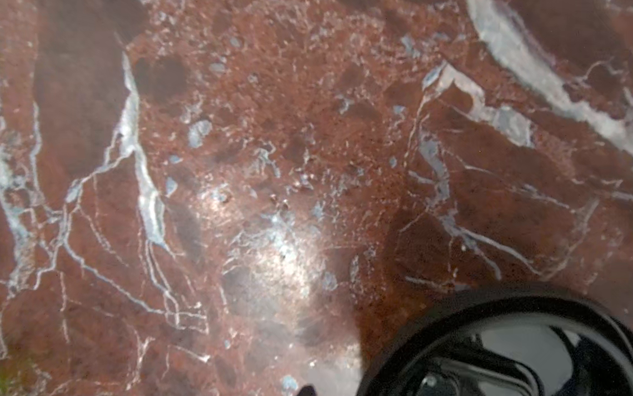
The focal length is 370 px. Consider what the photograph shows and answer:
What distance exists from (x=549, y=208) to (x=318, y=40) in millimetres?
86

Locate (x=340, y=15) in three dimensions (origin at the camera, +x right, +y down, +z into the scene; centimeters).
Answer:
(0.8, -5.0, 10.9)

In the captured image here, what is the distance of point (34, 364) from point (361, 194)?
127 mm

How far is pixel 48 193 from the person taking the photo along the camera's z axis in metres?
0.138

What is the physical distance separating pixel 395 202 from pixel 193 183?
0.210ft

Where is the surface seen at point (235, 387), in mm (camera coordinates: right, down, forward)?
(-26, 60, 138)

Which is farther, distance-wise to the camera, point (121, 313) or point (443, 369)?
point (121, 313)

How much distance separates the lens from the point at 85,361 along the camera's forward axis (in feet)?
0.482

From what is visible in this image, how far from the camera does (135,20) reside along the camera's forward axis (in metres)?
0.122

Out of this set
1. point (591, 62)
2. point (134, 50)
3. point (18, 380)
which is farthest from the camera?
point (18, 380)

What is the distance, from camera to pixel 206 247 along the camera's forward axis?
131 millimetres

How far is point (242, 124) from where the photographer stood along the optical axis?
4.76 inches

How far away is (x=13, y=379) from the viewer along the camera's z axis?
6.05 inches

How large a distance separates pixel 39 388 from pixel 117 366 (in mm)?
30

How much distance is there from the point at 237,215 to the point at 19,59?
0.078 m

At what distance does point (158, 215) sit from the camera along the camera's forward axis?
0.132m

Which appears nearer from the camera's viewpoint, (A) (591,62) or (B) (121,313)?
(A) (591,62)

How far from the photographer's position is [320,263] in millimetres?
124

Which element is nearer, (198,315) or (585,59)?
(585,59)

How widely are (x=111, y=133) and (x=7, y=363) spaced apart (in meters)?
0.087

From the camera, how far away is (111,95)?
0.128 metres

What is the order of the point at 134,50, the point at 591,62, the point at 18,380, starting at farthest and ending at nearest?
the point at 18,380 > the point at 134,50 > the point at 591,62

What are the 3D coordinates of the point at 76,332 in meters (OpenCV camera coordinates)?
(-0.079, 0.042, 0.146)
